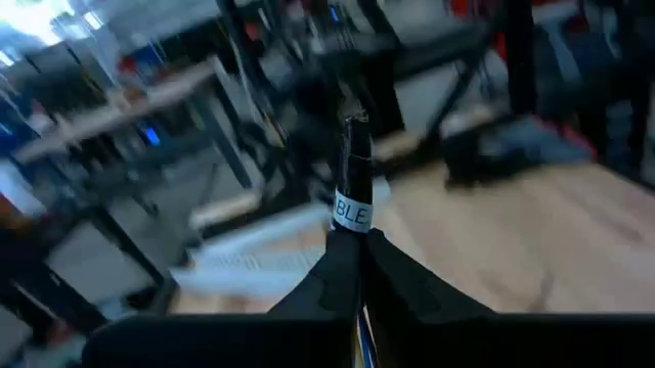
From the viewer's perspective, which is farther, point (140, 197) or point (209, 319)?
point (140, 197)

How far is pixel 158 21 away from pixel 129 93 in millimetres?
1126

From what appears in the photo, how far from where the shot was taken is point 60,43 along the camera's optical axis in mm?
2792

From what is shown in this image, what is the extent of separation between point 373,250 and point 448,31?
110.6cm

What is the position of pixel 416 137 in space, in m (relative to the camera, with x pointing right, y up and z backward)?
(0.198, 0.116, -0.767)

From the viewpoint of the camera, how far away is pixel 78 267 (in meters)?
2.603

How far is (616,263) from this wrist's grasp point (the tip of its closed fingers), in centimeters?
40.0

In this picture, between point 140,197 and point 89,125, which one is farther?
point 140,197

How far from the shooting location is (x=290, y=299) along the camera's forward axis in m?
0.063

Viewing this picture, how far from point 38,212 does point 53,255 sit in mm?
259

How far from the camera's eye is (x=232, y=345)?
0.116ft

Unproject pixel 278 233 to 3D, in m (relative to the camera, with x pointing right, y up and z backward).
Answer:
(-0.099, -0.088, -0.635)

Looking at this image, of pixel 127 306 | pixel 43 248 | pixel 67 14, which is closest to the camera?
pixel 43 248

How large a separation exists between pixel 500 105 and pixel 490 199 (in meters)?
0.283

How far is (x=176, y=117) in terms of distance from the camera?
2311 millimetres

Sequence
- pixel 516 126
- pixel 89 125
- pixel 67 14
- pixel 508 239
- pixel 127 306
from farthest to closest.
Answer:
pixel 67 14, pixel 89 125, pixel 127 306, pixel 516 126, pixel 508 239

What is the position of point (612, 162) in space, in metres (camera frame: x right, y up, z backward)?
(0.421, 0.038, -0.489)

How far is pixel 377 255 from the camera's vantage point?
0.086 m

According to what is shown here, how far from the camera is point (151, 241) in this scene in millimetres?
2558

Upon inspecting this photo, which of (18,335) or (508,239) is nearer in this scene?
(508,239)

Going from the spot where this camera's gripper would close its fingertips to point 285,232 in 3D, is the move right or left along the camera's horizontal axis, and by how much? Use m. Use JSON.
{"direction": "left", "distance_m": 0.097}

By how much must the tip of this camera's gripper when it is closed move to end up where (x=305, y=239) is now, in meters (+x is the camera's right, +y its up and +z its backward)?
(-0.055, -0.075, -0.487)

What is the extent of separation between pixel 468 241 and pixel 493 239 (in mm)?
33

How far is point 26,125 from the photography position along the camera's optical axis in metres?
2.828

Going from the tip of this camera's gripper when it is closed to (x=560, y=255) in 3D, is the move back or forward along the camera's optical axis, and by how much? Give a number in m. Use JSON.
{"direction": "forward", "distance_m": 0.283}

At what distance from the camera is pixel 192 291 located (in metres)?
0.586

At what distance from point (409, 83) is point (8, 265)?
1379 millimetres
